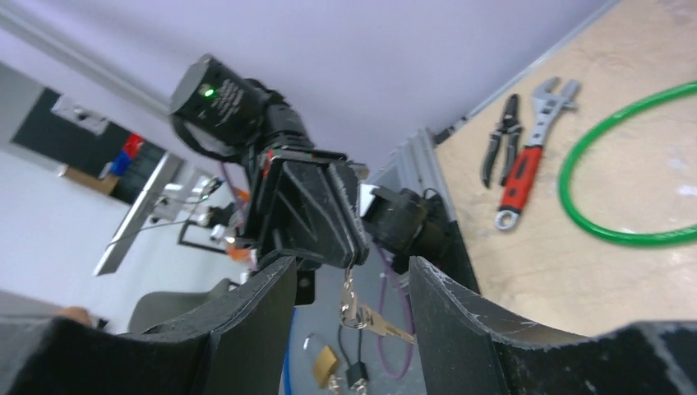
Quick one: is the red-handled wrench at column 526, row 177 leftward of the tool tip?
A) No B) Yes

A) No

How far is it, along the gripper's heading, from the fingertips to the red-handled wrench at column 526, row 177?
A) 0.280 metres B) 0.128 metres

A) 0.280 metres

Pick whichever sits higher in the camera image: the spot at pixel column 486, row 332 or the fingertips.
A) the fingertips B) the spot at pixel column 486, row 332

A) the fingertips

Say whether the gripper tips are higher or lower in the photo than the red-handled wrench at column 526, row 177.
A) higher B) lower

B) lower

